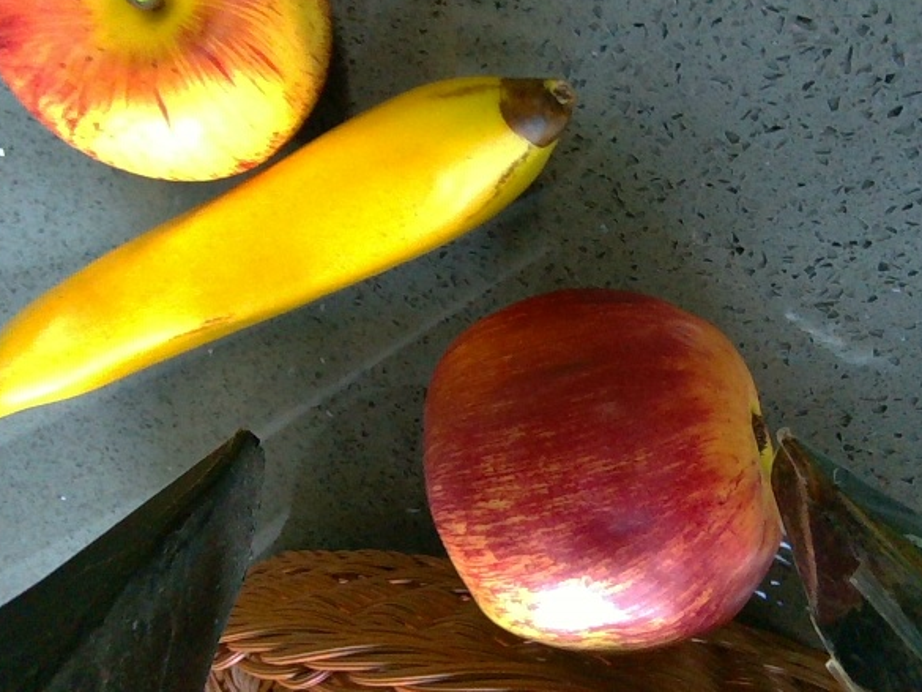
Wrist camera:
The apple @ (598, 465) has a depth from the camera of 0.10 m.
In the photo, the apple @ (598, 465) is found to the right of the gripper.
